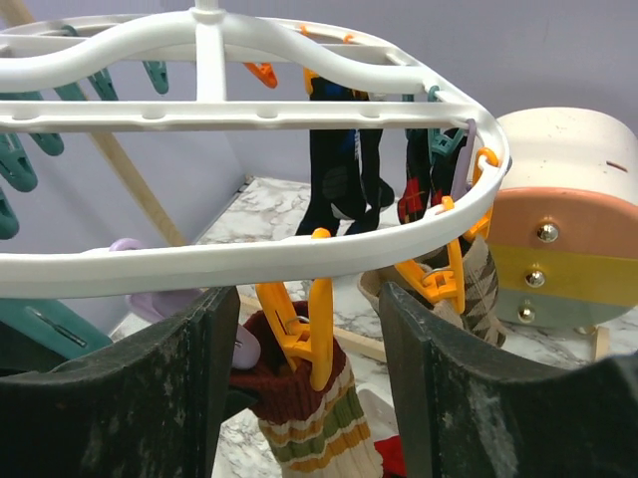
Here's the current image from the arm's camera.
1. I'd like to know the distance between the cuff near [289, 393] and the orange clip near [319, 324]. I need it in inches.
The distance from the cuff near [289, 393] to the orange clip near [319, 324] is 1.7 inches.
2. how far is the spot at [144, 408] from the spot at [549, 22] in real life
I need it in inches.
The distance from the spot at [549, 22] to the spot at [144, 408] is 22.1 inches.
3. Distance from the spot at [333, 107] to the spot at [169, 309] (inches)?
The distance from the spot at [169, 309] to the spot at [333, 107] is 6.0 inches.
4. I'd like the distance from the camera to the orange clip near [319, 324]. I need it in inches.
The z-distance from the camera to the orange clip near [319, 324] is 6.3 inches.
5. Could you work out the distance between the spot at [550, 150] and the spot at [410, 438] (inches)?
Between the spot at [550, 150] and the spot at [410, 438], the distance is 16.9 inches.
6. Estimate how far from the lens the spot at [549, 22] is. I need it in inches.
From the look of it, the spot at [549, 22] is 17.8 inches from the camera.
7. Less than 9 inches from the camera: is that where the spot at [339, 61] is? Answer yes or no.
no
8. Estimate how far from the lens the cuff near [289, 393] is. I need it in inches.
The cuff near [289, 393] appears at a camera distance of 7.0 inches.
